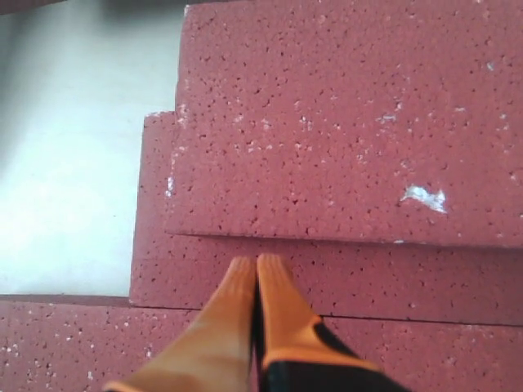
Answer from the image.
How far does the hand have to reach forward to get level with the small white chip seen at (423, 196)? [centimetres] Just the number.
5.7

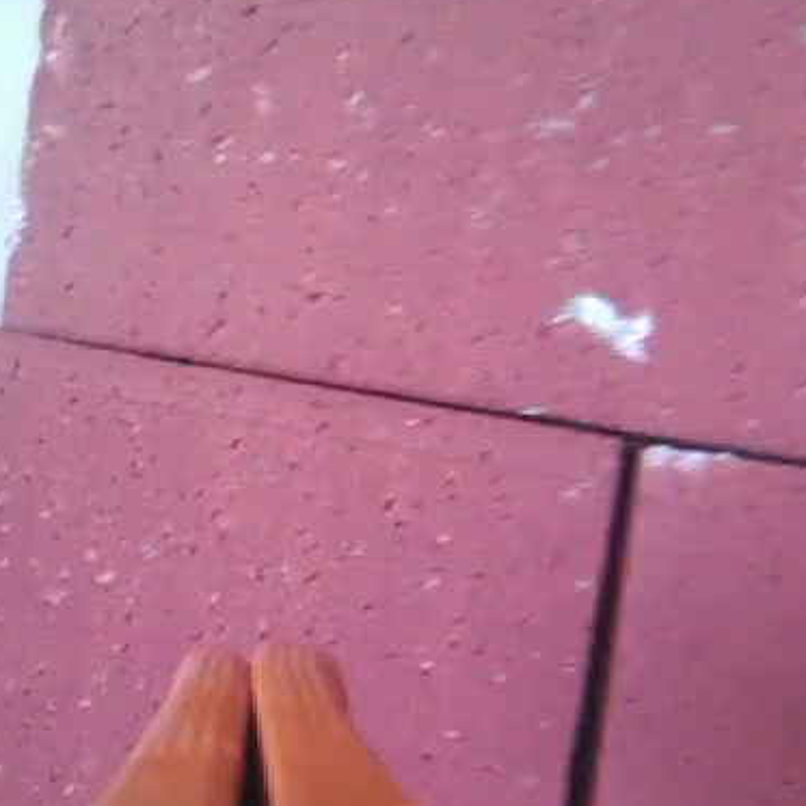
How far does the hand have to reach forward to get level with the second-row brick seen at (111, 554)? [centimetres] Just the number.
8.8

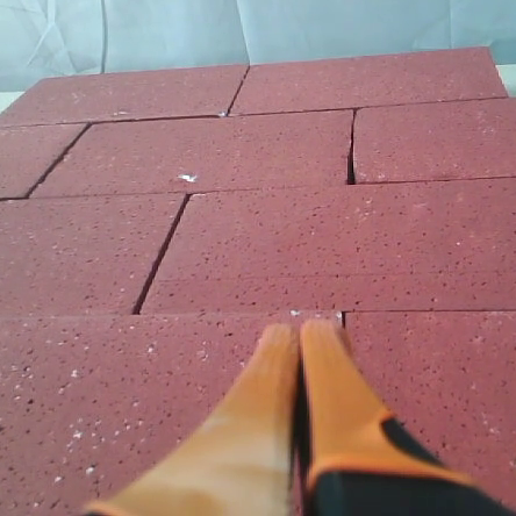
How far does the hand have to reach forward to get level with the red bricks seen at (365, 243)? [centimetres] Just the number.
20.6

